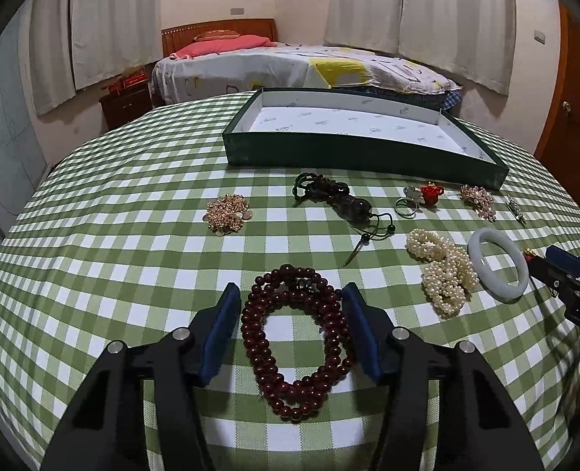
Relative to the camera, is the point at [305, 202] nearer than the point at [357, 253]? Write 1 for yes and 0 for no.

0

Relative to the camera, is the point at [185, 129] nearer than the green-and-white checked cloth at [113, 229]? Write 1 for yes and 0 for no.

0

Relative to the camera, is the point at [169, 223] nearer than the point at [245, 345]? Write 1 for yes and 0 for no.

0

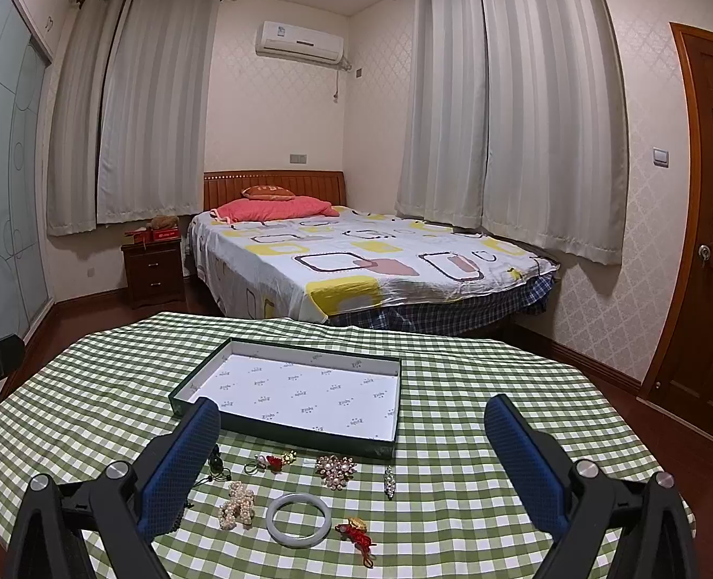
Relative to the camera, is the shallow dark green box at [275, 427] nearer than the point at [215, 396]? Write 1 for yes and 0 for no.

1

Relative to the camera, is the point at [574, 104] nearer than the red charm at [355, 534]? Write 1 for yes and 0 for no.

0

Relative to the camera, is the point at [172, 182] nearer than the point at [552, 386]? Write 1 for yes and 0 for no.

0

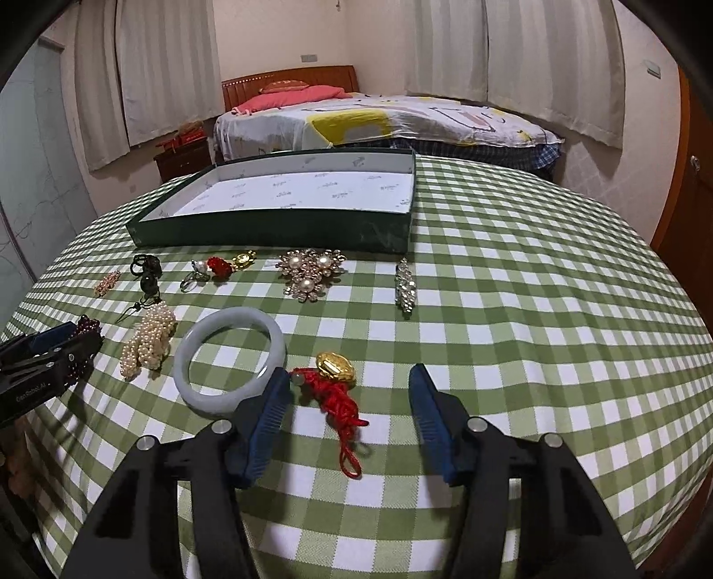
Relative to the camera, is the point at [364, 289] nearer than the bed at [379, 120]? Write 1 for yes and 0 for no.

1

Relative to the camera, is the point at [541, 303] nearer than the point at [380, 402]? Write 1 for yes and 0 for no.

0

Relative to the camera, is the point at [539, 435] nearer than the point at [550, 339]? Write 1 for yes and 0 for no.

1

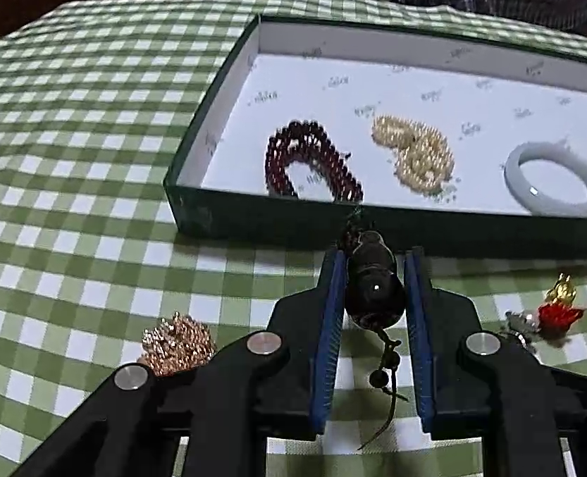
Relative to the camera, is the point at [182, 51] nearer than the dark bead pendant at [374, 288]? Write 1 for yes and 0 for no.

0

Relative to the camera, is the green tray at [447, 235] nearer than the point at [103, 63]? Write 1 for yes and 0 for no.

1

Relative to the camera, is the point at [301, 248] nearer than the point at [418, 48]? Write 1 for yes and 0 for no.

1

